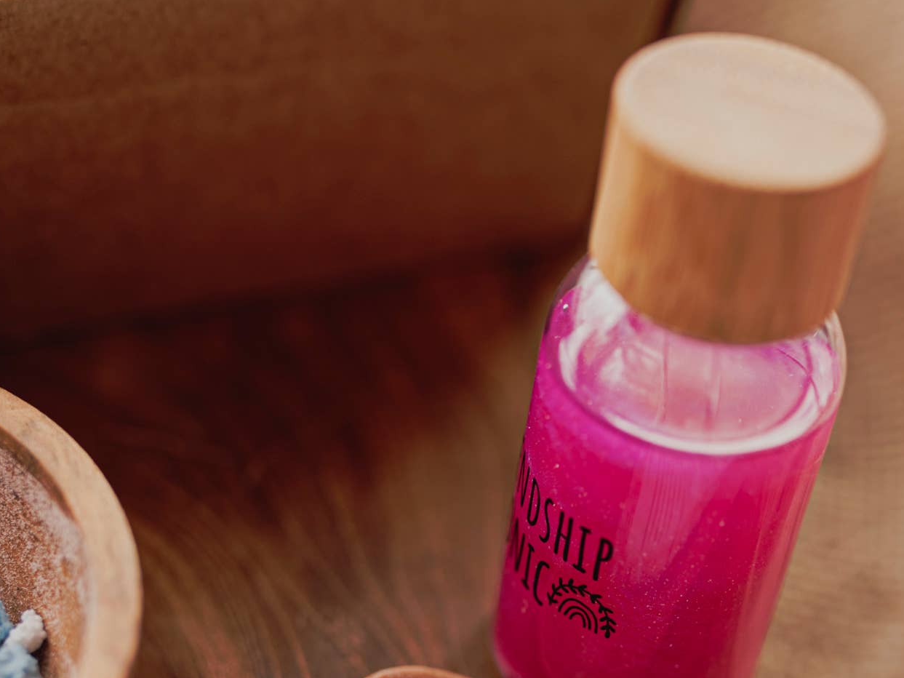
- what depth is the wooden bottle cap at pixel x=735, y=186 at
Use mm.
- ~211 millimetres
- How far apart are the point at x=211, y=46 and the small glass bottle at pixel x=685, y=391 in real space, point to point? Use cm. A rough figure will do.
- ~9 centimetres
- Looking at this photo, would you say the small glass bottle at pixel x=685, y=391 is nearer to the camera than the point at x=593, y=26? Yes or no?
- Yes
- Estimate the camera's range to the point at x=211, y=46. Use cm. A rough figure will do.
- ~28 centimetres
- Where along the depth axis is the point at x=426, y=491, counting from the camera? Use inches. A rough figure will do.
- ~12 inches
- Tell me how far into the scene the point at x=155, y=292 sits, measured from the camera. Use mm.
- ~311 millimetres
